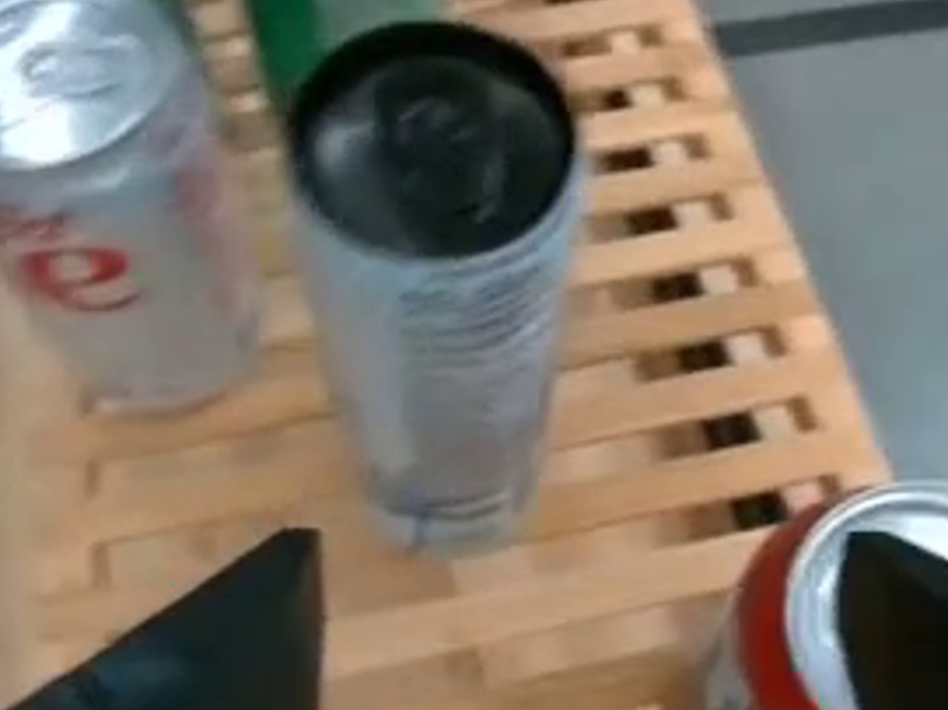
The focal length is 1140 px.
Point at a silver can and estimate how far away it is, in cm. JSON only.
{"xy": [64, 89], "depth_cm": 24.9}
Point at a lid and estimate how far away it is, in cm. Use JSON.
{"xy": [428, 131], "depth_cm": 20.5}
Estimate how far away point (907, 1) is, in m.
1.819
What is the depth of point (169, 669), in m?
0.075
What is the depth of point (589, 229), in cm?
39.0
